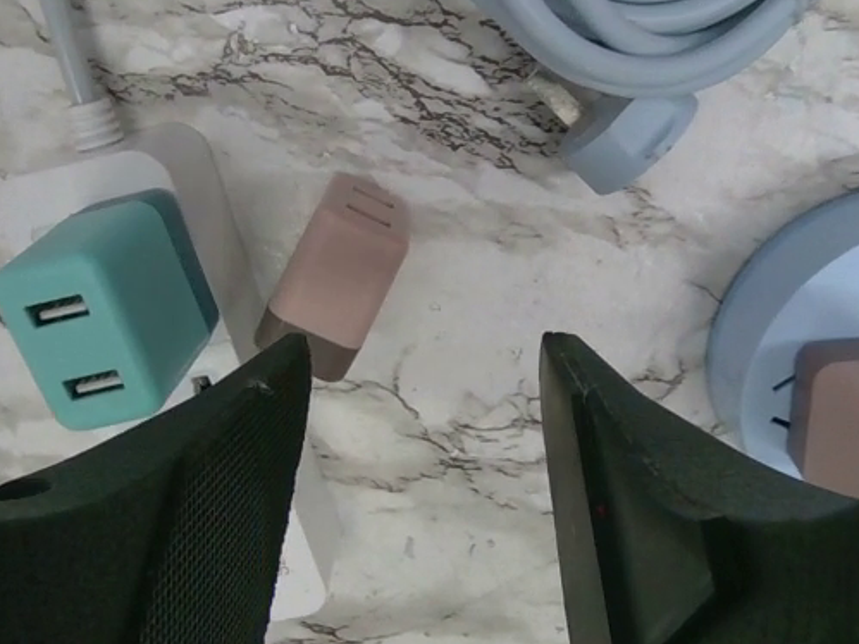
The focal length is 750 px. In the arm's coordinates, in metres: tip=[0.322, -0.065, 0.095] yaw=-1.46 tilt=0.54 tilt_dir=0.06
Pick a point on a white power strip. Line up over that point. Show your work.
White power strip: at (162, 159)
Spot straight below the gripper: (426, 227)
Error right in the picture: about -0.067 m
Error up in the picture: about 0.028 m
Picture right, in the arm's axes = (cos(yaw), sin(yaw)) = (cos(-1.46), sin(-1.46)) = (0.111, -0.994)
Picture up, in the arm's axes = (-sin(yaw), cos(yaw)) = (0.994, 0.111)
Move = error right * picture right + error up * picture up = -0.067 * (0.111, -0.994) + 0.028 * (0.994, 0.111) = (0.020, 0.070) m
New position = tip + move = (0.322, -0.065) + (0.020, 0.070) = (0.342, 0.005) m
Distance to move = sqrt(0.020^2 + 0.070^2) = 0.073 m
Lined up to begin with (within 0.02 m)? 0.073 >= 0.02, so no
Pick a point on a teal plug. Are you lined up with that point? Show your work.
Teal plug: at (102, 293)
Spot straight below the gripper: (426, 227)
Error right in the picture: about -0.065 m
Error up in the picture: about 0.010 m, ignoring height (the point only appears below the landing spot because of the viewpoint)
Picture right, in the arm's axes = (cos(yaw), sin(yaw)) = (cos(-1.46), sin(-1.46)) = (0.111, -0.994)
Picture up, in the arm's axes = (-sin(yaw), cos(yaw)) = (0.994, 0.111)
Move = error right * picture right + error up * picture up = -0.065 * (0.111, -0.994) + 0.010 * (0.994, 0.111) = (0.003, 0.066) m
New position = tip + move = (0.322, -0.065) + (0.003, 0.066) = (0.325, 0.001) m
Distance to move = sqrt(0.003^2 + 0.066^2) = 0.066 m
Lined up (within 0.02 m)? 0.066 >= 0.02, so no
